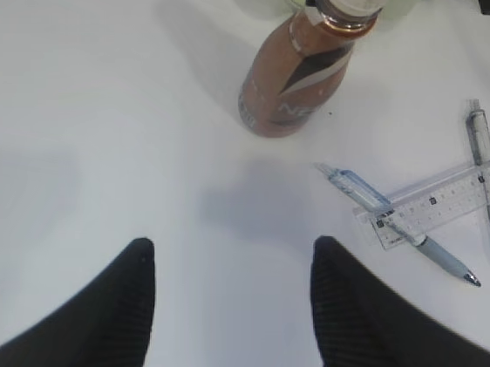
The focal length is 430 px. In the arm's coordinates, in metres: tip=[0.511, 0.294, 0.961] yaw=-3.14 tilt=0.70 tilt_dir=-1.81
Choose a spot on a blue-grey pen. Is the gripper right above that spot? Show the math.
Blue-grey pen: at (400, 231)
Going straight down, the gripper lands at: (176, 283)
Offset right in the picture ≈ 0.167 m
Offset up in the picture ≈ 0.041 m
Picture right, in the arm's axes = (cos(yaw), sin(yaw)) = (cos(-3.14), sin(-3.14)) = (-1.000, -0.002)
Picture up, in the arm's axes = (-sin(yaw), cos(yaw)) = (0.002, -1.000)
Move = offset right * picture right + offset up * picture up = 0.167 * (-1.000, -0.002) + 0.041 * (0.002, -1.000) = (-0.167, -0.041) m
Goal = tip + move = (0.511, 0.294) + (-0.167, -0.041) = (0.344, 0.253) m
Length of the move = sqrt((-0.167)^2 + (-0.041)^2) = 0.172 m
Lined up (within 0.02 m)? 0.172 >= 0.02, so no
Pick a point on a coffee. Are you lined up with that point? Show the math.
Coffee: at (309, 57)
Going straight down, the gripper lands at: (176, 283)
Offset right in the picture ≈ 0.059 m
Offset up in the picture ≈ 0.119 m
Picture right, in the arm's axes = (cos(yaw), sin(yaw)) = (cos(-3.14), sin(-3.14)) = (-1.000, -0.002)
Picture up, in the arm's axes = (-sin(yaw), cos(yaw)) = (0.002, -1.000)
Move = offset right * picture right + offset up * picture up = 0.059 * (-1.000, -0.002) + 0.119 * (0.002, -1.000) = (-0.059, -0.119) m
Goal = tip + move = (0.511, 0.294) + (-0.059, -0.119) = (0.452, 0.175) m
Length of the move = sqrt((-0.059)^2 + (-0.119)^2) = 0.133 m
Lined up (within 0.02 m)? 0.133 >= 0.02, so no
